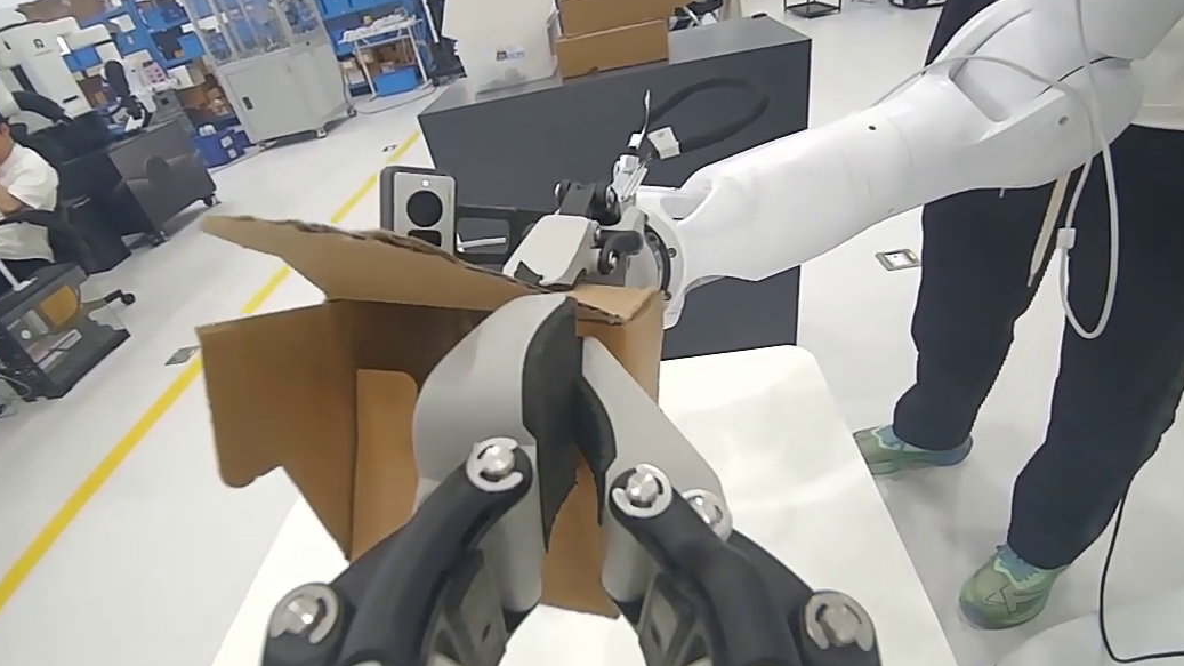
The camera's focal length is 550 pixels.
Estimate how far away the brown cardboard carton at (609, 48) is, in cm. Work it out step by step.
True size ≈ 20.9 cm
Edges: (557, 59), (667, 38)
Size in the image = √((667 − 557)² + (59 − 38)²) = 112 px
Depth = focal length × true size ÷ size in the image = 550 × 20.9 ÷ 112 = 102.6 cm
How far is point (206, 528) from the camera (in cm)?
148.9
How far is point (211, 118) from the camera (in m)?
5.108
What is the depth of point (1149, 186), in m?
0.536
